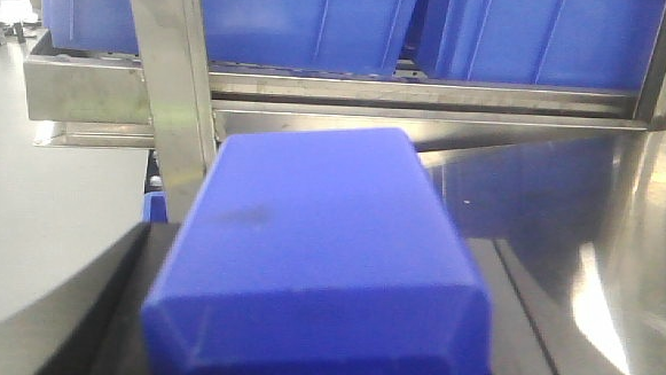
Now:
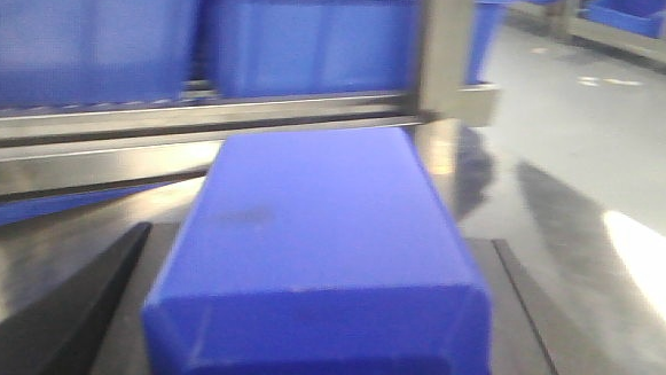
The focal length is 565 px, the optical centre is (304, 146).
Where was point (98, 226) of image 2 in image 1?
hidden
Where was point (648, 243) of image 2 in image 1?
out of view
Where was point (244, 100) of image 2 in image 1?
[457, 82]
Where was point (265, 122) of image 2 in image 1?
[475, 107]
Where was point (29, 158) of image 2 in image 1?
[263, 114]
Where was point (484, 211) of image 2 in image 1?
out of view
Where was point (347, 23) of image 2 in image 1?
[579, 12]
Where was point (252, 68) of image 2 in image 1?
[470, 51]
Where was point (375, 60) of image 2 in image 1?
[601, 55]
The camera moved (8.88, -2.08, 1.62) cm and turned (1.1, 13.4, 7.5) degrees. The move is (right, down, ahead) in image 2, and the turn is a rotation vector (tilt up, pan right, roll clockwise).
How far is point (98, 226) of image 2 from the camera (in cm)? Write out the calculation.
Same point in image 1: hidden, so can't triangulate
Depth ≈ 57.2 cm
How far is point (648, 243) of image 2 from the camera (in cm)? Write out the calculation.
Same point in image 1: out of view, so can't triangulate
Depth ≈ 55.7 cm
